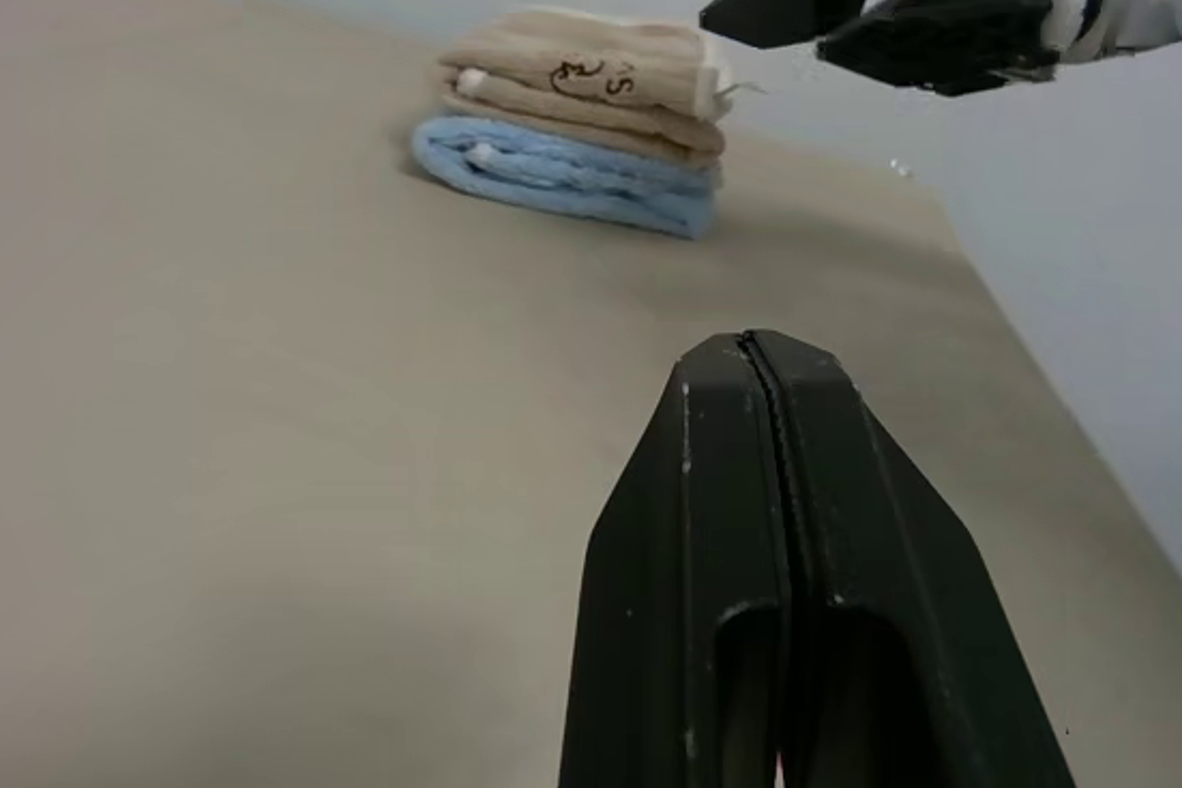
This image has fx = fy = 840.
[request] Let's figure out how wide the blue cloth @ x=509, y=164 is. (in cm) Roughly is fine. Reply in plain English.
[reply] In reality, the blue cloth @ x=509, y=164 is 4 centimeters wide.
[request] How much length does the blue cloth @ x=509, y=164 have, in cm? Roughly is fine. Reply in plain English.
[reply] Measured end to end, the blue cloth @ x=509, y=164 is approximately 15 centimeters.
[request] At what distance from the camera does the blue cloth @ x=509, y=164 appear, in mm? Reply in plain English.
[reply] The distance from the camera to the blue cloth @ x=509, y=164 is 404 millimeters.
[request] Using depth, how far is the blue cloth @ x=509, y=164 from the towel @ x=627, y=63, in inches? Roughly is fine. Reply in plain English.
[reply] The direct distance between the blue cloth @ x=509, y=164 and the towel @ x=627, y=63 works out to 3 inches.
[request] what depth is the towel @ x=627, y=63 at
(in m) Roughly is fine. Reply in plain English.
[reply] The z-distance from the camera to the towel @ x=627, y=63 is 0.41 meters.
